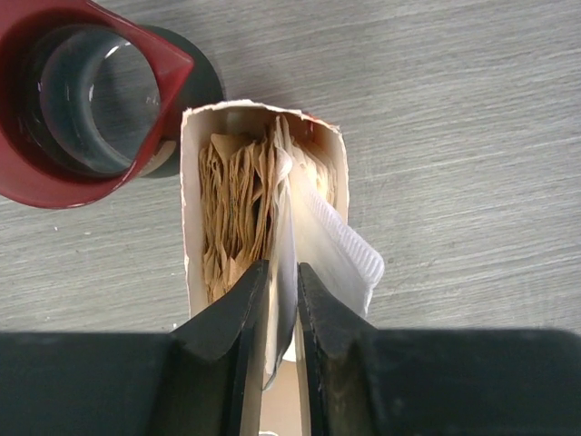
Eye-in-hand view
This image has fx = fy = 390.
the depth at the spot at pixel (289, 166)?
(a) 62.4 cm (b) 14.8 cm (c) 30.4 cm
b
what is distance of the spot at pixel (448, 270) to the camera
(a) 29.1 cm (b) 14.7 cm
a
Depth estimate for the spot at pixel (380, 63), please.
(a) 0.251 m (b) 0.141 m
a
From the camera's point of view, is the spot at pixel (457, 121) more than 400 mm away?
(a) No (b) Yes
a
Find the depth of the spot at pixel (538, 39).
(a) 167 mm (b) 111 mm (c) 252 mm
c
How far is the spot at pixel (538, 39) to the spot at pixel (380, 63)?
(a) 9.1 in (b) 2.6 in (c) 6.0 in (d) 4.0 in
d
